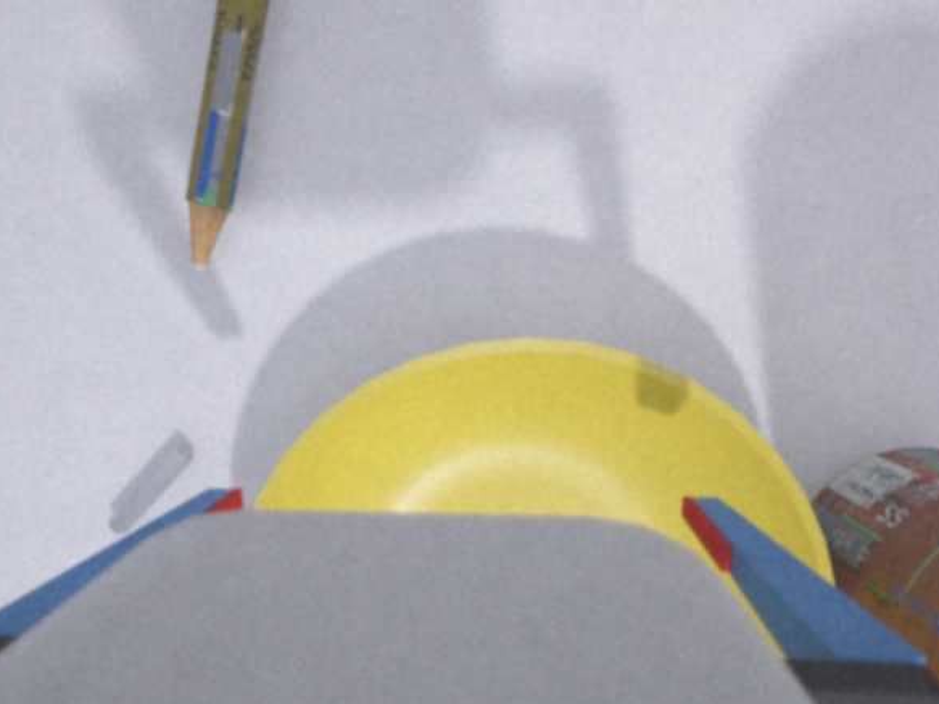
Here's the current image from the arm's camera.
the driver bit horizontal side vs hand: left
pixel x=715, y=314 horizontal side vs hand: right
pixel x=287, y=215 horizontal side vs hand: left
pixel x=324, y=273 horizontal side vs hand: left
